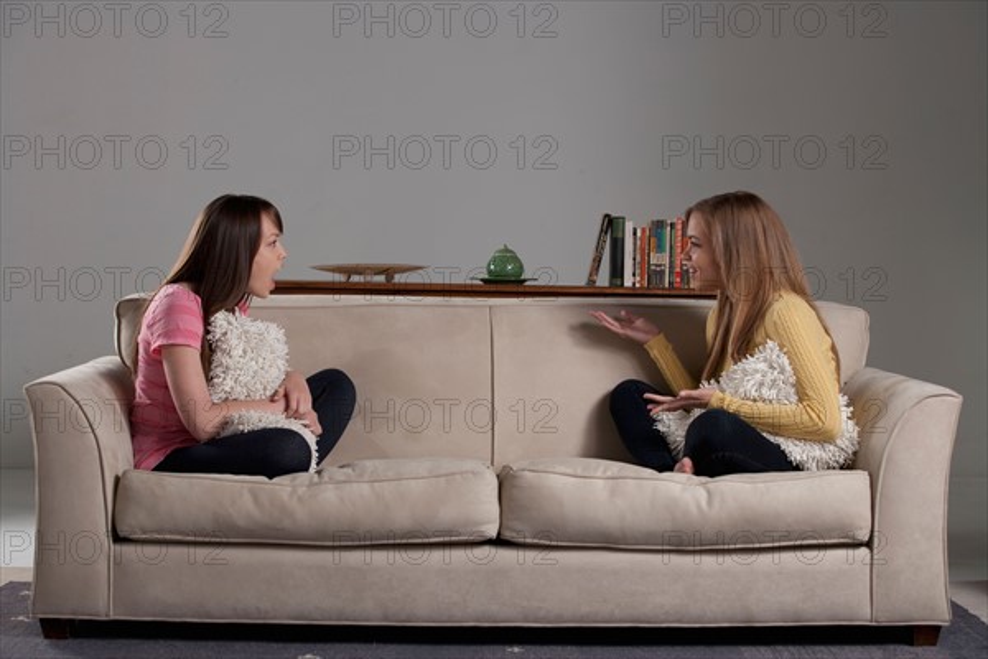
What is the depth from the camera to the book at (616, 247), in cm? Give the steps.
Edges: (617, 216), (616, 286)
Actual size across the line of sight ≈ 22.0 cm
Apparent size = √((617 − 616)² + (286 − 216)²) = 70 px
Focal length ≈ 1350 px
Depth = focal length × actual size ÷ apparent size = 1350 × 22.0 ÷ 70 = 424.3 cm
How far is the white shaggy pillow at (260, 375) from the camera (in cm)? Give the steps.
Edges: (261, 320), (309, 472)
Actual size across the line of sight ≈ 34.4 cm
Apparent size = √((309 − 261)² + (472 − 320)²) = 159 px
Depth = focal length × actual size ÷ apparent size = 1350 × 34.4 ÷ 159 = 292.1 cm
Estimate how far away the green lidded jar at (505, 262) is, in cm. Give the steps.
Edges: (485, 268), (524, 268)
Actual size across the line of sight ≈ 11.8 cm
Apparent size = 524 − 485 = 39 px
Depth = focal length × actual size ÷ apparent size = 1350 × 11.8 ÷ 39 = 408.5 cm
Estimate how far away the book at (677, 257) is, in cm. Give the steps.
Edges: (678, 217), (678, 288)
Actual size across the line of sight ≈ 21.6 cm
Apparent size = 288 − 217 = 71 px
Depth = focal length × actual size ÷ apparent size = 1350 × 21.6 ÷ 71 = 410.7 cm
